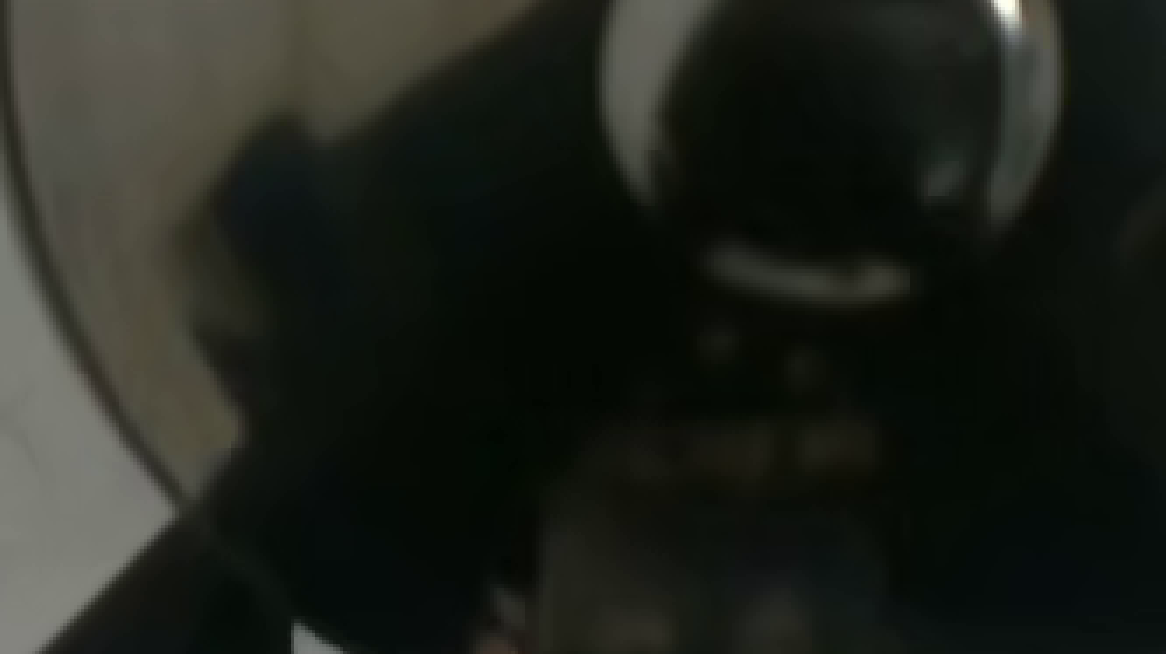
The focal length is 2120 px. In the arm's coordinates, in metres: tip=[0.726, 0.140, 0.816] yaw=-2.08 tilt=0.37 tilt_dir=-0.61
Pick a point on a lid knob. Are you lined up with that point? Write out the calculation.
Lid knob: at (828, 75)
Going straight down, the gripper lands at: (757, 586)
Error right in the image ~ 0.001 m
Error up in the image ~ 0.031 m
Image right, in the arm's axes = (cos(yaw), sin(yaw)) = (cos(-2.08), sin(-2.08)) = (-0.487, -0.873)
Image up, in the arm's axes = (-sin(yaw), cos(yaw)) = (0.873, -0.487)
Move = error right * image right + error up * image up = 0.001 * (-0.487, -0.873) + 0.031 * (0.873, -0.487) = (0.027, -0.016) m
Goal = tip + move = (0.726, 0.140) + (0.027, -0.016) = (0.753, 0.124) m
Distance to move = sqrt(0.027**2 + (-0.016)**2) = 0.031 m
Lined up (within 0.02 m)? 0.031 >= 0.02, so no
